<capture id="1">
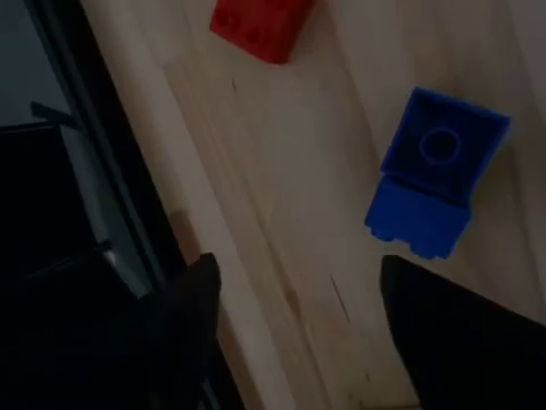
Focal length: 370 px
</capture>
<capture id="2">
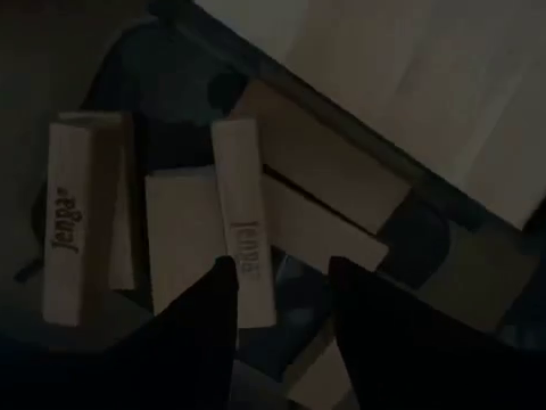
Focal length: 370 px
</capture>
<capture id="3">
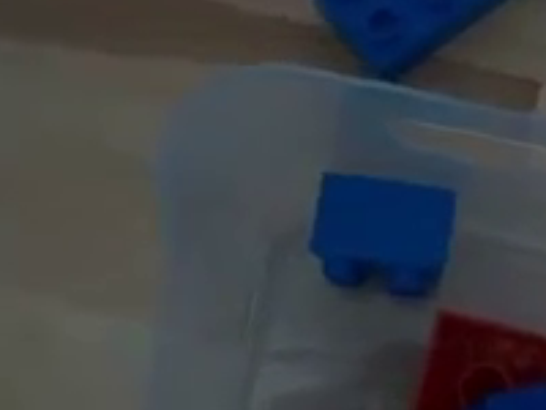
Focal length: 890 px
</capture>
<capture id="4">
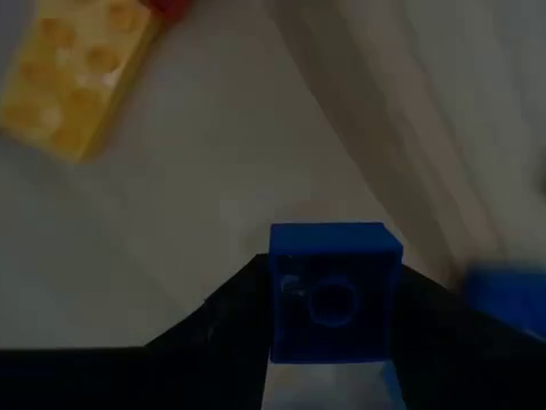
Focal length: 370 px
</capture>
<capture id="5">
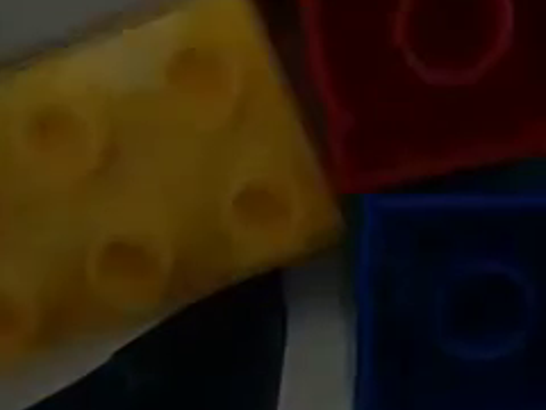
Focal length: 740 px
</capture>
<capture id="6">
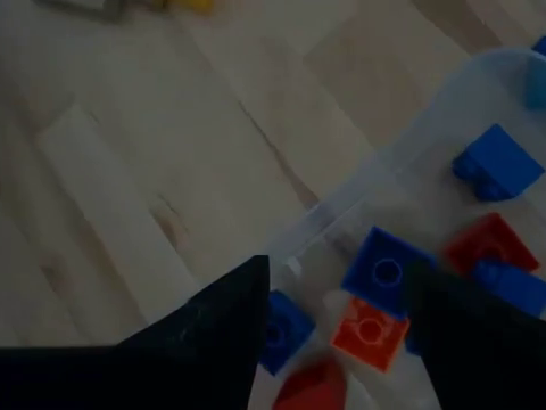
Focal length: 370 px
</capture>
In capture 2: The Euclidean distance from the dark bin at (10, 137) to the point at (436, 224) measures 197 millimetres.
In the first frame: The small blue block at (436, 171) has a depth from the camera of 126 millimetres.
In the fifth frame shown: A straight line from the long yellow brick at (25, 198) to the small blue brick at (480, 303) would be 54 millimetres long.
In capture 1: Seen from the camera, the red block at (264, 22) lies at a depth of 145 millimetres.
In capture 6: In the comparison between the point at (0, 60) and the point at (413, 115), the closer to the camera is the point at (413, 115).
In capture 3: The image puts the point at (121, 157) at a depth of 257 millimetres.
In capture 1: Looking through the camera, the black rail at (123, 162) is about 216 millimetres away.
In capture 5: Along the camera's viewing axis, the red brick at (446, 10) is 76 millimetres out.
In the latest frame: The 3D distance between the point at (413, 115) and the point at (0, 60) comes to 299 millimetres.
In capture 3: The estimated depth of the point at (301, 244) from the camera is 244 millimetres.
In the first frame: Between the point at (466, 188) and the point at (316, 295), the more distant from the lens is the point at (316, 295).
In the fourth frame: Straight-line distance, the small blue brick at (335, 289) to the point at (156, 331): 138 millimetres.
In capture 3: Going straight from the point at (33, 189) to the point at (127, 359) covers 55 millimetres.
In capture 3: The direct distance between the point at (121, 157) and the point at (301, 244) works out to 57 millimetres.
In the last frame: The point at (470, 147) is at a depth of 168 millimetres.
